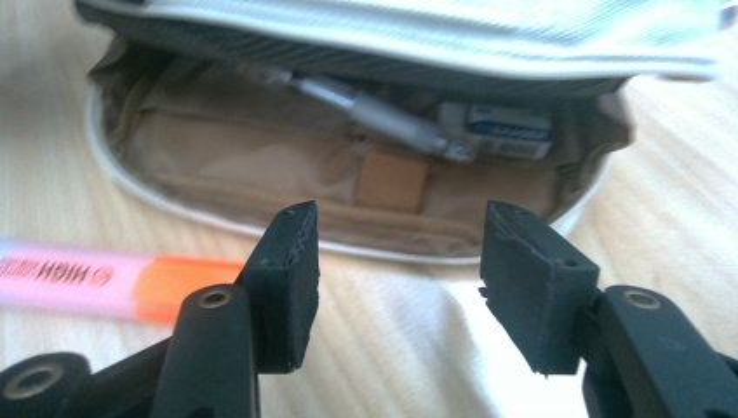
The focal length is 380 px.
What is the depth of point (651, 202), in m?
0.147
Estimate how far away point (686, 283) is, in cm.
13.2
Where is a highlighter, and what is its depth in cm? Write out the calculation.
Pixel: (54, 277)
Opposite edges: (115, 315), (121, 254)
Size in pixels = sqrt((121 - 115)**2 + (315 - 254)**2) = 61 px
Physical size ~ 2.2 cm
Depth = focal length * physical size / size in pixels = 380 * 2.2 / 61 = 13.7 cm
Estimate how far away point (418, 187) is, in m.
0.145
